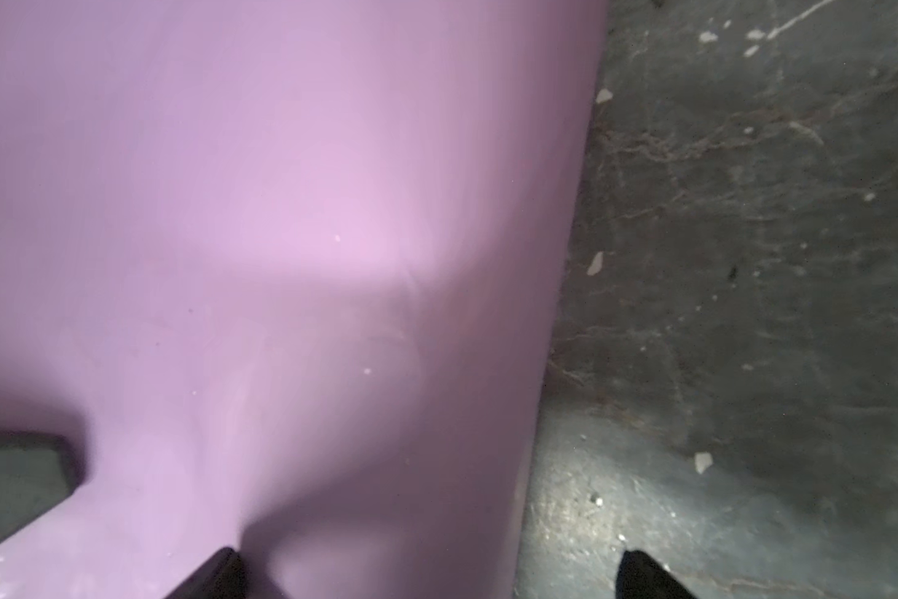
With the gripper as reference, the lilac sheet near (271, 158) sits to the left.
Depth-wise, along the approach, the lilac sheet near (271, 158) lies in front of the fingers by 2.2 centimeters.
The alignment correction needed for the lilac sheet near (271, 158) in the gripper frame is 2.9 centimeters to the left and 8.0 centimeters up.
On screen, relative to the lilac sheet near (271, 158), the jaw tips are lower.
